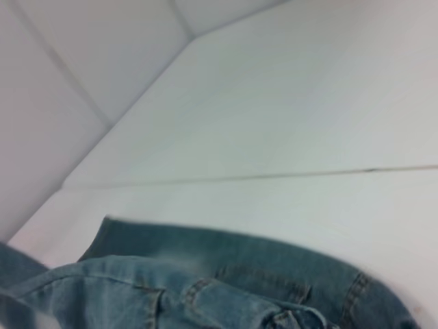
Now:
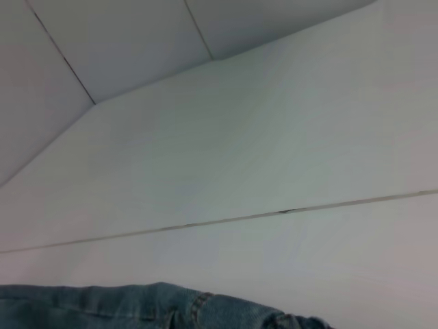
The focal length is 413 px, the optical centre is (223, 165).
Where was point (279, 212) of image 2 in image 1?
[368, 169]
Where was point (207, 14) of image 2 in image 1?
out of view
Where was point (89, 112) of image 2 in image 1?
[189, 46]
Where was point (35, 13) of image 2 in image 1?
out of view
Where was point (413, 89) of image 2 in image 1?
out of view
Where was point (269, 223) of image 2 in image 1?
[358, 180]
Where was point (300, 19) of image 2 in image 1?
out of view
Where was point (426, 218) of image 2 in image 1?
out of view
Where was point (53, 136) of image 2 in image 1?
[158, 71]
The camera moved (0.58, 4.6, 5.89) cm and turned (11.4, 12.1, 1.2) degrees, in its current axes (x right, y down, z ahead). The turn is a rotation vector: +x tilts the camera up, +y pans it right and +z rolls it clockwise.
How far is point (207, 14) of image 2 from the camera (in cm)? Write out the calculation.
Match in image 1: out of view, so can't triangulate
Depth ≈ 80.5 cm
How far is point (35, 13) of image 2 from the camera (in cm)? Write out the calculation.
Match in image 1: out of view, so can't triangulate
Depth ≈ 94.9 cm
